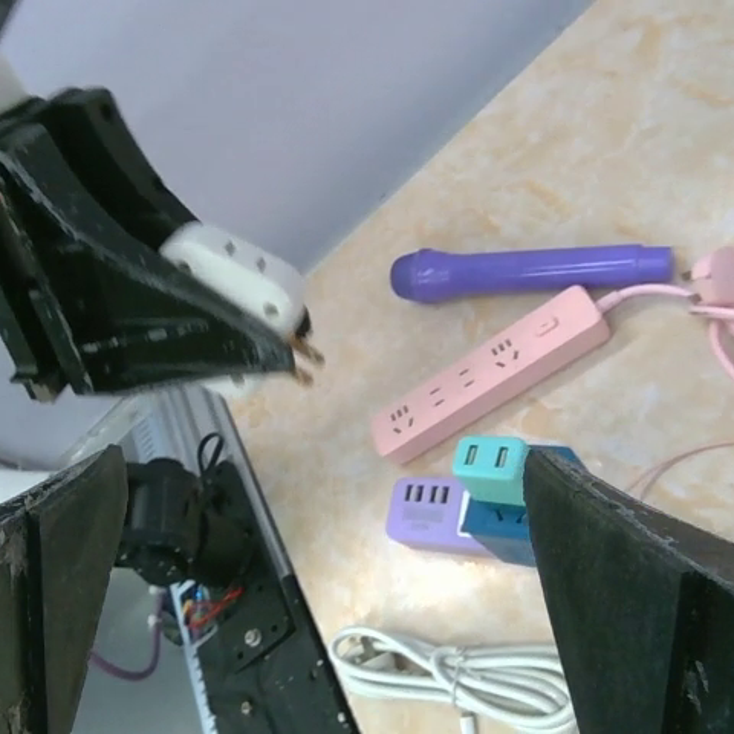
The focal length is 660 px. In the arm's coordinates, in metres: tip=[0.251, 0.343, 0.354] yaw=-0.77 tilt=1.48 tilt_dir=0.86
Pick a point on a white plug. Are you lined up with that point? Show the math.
White plug: at (233, 268)
Where the gripper would land if it went straight down: (652, 678)
Gap right in the image: about -0.054 m
Gap up in the image: about 0.100 m
Image right, in the arm's axes = (cos(yaw), sin(yaw)) = (cos(-0.77), sin(-0.77)) = (0.718, -0.696)
Image up, in the arm's axes = (-sin(yaw), cos(yaw)) = (0.696, 0.718)
Move = gap right * image right + gap up * image up = -0.054 * (0.718, -0.696) + 0.100 * (0.696, 0.718) = (0.031, 0.109) m
New position = tip + move = (0.251, 0.343) + (0.031, 0.109) = (0.282, 0.452) m
Length of the move = sqrt(0.031^2 + 0.109^2) = 0.113 m
Lined up (within 0.02 m)? 0.113 >= 0.02, so no
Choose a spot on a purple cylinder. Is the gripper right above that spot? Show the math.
Purple cylinder: at (529, 271)
Where the gripper would land if it went straight down: (652, 678)
Gap right in the image: about -0.012 m
Gap up in the image: about 0.294 m
Image right, in the arm's axes = (cos(yaw), sin(yaw)) = (cos(-0.77), sin(-0.77)) = (0.718, -0.696)
Image up, in the arm's axes = (-sin(yaw), cos(yaw)) = (0.696, 0.718)
Move = gap right * image right + gap up * image up = -0.012 * (0.718, -0.696) + 0.294 * (0.696, 0.718) = (0.196, 0.219) m
New position = tip + move = (0.251, 0.343) + (0.196, 0.219) = (0.447, 0.562) m
Length of the move = sqrt(0.196^2 + 0.219^2) = 0.294 m
Lined up (within 0.02 m)? 0.294 >= 0.02, so no
